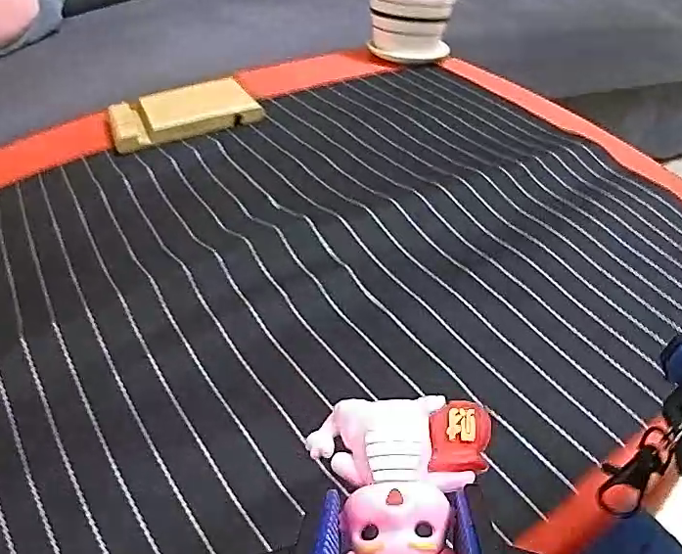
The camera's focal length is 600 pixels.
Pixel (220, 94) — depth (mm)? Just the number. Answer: 524
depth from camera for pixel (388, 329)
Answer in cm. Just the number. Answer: 31.5
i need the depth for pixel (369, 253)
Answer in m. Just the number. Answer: 0.366
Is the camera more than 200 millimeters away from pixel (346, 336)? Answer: Yes.
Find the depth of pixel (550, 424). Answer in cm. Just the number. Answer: 26.8
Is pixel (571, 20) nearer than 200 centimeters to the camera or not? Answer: Yes.
